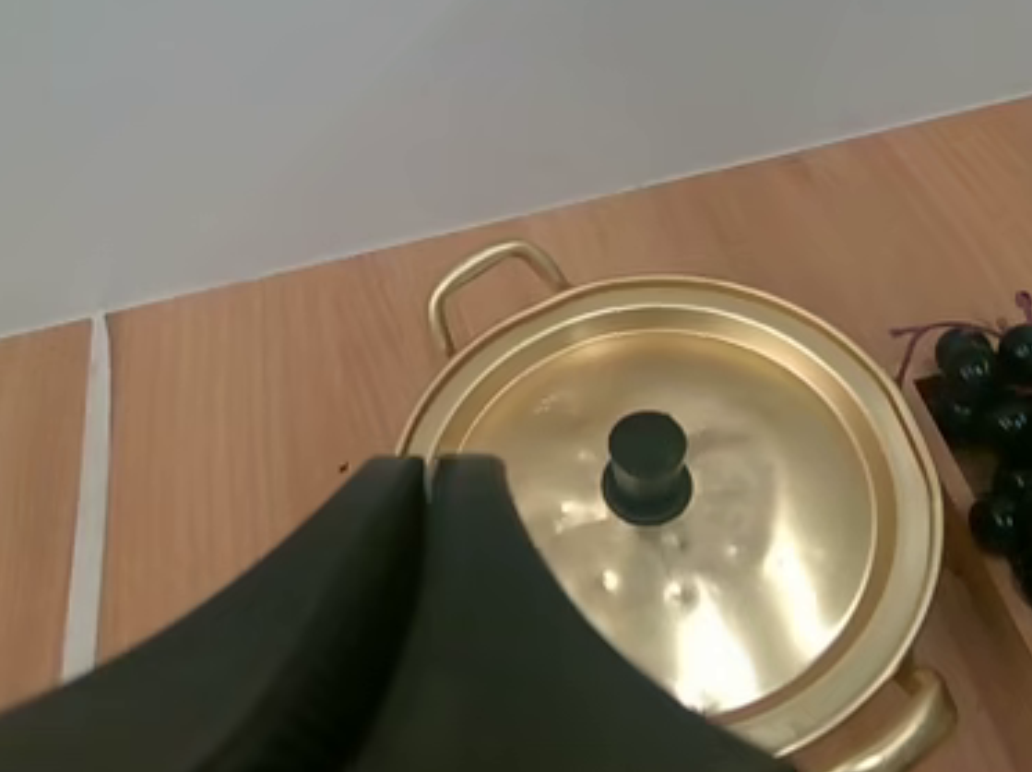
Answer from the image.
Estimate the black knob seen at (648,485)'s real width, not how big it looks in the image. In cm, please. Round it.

2 centimeters

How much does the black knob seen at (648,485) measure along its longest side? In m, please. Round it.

0.03 meters

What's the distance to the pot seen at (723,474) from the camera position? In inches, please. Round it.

13 inches

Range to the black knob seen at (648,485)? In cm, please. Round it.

31 centimeters

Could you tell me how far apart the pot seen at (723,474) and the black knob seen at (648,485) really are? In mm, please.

34 millimeters

